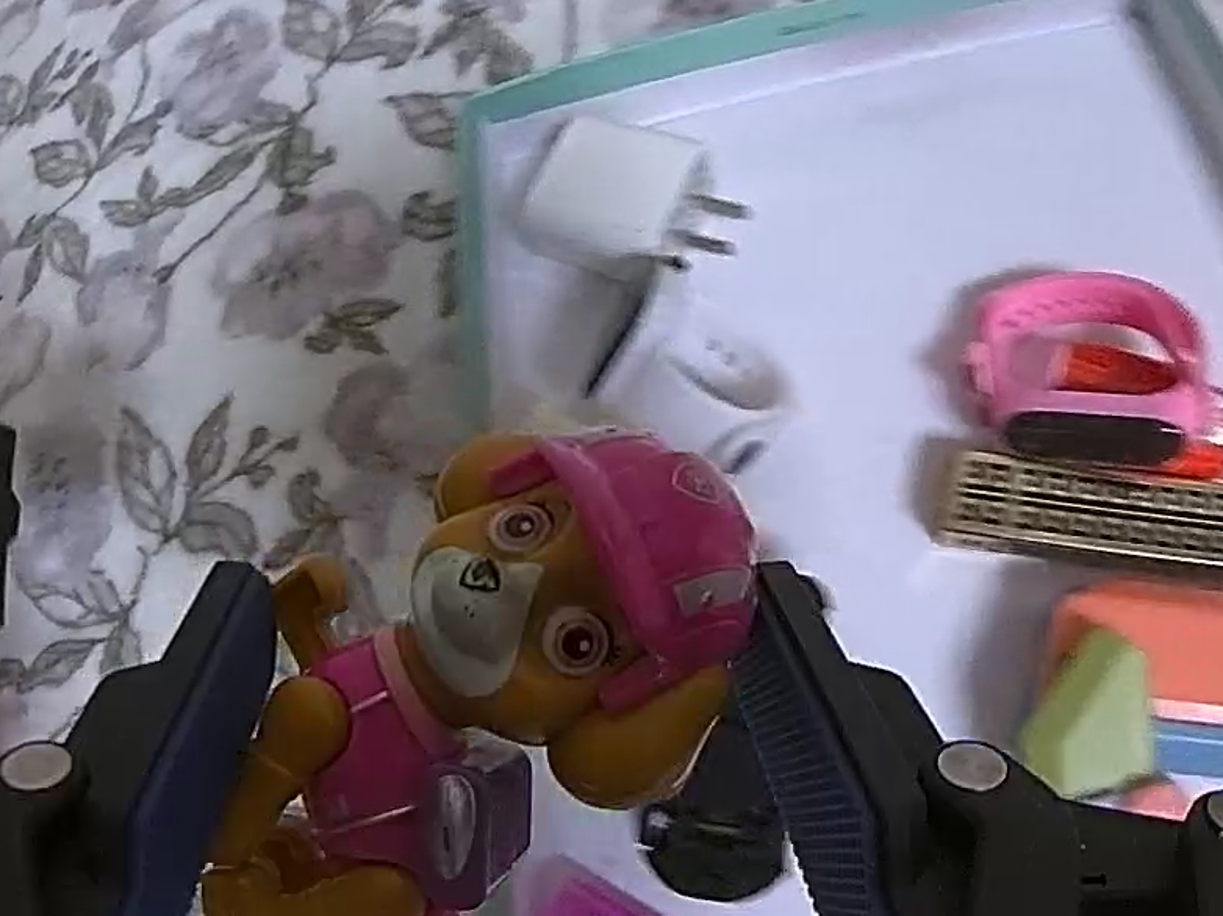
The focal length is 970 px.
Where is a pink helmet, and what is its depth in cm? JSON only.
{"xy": [670, 533], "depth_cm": 9.5}
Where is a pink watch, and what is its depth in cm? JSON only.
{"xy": [1042, 421], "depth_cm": 18.8}
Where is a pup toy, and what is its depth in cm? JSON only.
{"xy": [582, 576], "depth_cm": 9.7}
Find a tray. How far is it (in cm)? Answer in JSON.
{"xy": [939, 138], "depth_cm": 25.9}
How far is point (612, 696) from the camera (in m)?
0.10
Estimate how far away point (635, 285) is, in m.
0.27
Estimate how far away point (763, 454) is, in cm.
24.0
